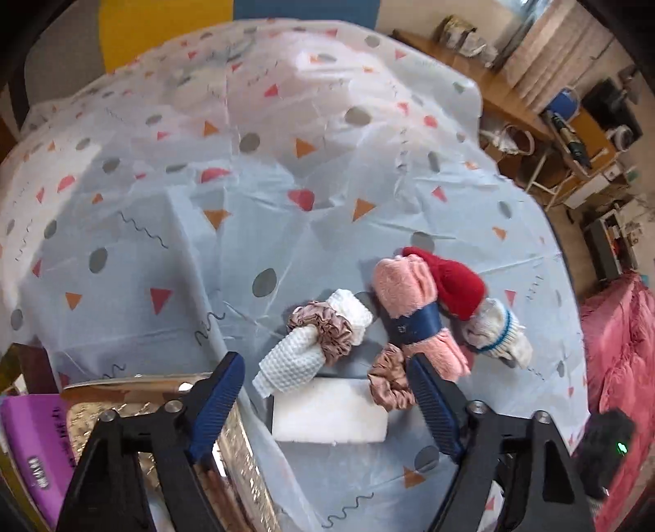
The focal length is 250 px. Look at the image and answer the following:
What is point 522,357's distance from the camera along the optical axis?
22.2cm

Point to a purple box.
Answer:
[29,441]

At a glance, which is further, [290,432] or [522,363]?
[522,363]

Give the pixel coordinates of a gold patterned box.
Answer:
(242, 454)

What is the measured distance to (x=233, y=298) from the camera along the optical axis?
8.44 inches

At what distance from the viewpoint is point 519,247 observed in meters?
0.301

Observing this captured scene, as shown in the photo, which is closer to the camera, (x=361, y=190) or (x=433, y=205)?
(x=361, y=190)

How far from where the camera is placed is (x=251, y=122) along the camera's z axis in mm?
274

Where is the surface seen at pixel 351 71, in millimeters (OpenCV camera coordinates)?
(39, -312, 266)

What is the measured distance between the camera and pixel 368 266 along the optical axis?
24.8cm

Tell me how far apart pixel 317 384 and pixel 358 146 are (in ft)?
0.764

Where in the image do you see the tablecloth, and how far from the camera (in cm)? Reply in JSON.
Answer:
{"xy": [163, 254], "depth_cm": 21.0}

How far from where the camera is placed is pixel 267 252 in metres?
0.228

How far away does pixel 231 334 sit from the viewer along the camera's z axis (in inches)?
8.14

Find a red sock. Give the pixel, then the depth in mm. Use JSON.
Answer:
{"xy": [455, 282], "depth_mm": 219}

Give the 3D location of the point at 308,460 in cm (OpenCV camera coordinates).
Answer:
(-1.5, 15.7, 18.6)

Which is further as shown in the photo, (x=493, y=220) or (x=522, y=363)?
(x=493, y=220)

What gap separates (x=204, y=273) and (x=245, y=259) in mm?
40

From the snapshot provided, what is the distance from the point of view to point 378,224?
260 millimetres

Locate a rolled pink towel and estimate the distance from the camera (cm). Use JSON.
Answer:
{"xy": [403, 286], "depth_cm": 20.5}

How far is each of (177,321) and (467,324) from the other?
0.285 m

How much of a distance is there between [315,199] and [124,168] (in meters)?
0.282

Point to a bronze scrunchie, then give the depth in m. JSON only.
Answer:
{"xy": [327, 327], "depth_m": 0.189}
